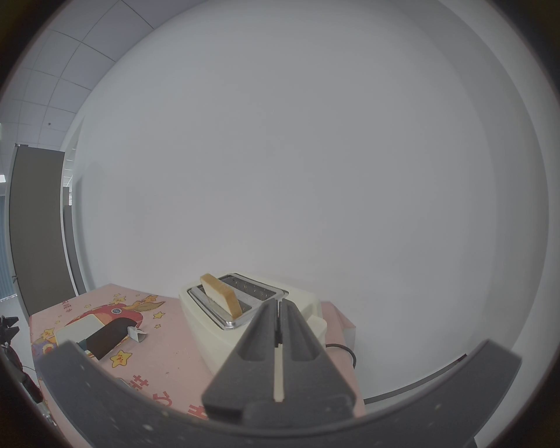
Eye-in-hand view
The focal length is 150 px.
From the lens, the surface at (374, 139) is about 32 cm away.
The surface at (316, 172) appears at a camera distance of 35 cm.
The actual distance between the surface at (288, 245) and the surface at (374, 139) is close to 35 cm.
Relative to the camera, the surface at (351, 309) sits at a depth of 37 cm.
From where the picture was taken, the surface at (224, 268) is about 39 cm away.
